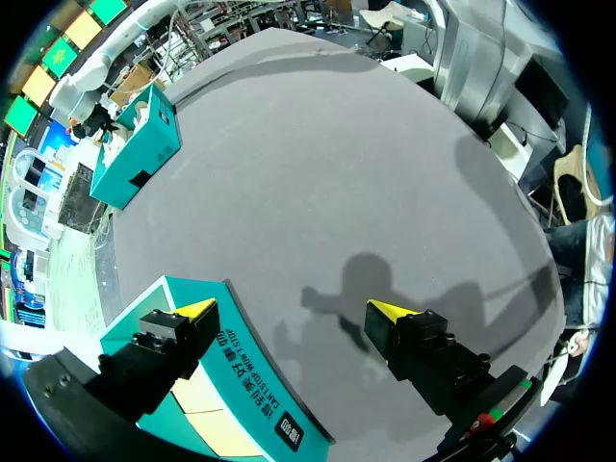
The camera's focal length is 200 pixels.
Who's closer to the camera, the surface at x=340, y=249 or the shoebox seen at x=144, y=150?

The surface at x=340, y=249.

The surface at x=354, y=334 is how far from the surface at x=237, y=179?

Roughly 0.347 m.

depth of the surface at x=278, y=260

Roughly 0.321 m.

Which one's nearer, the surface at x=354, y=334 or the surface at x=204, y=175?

The surface at x=354, y=334.

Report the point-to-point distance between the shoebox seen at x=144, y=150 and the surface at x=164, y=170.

Roughly 0.086 m.

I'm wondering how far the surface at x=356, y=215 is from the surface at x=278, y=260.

Roughly 0.143 m.

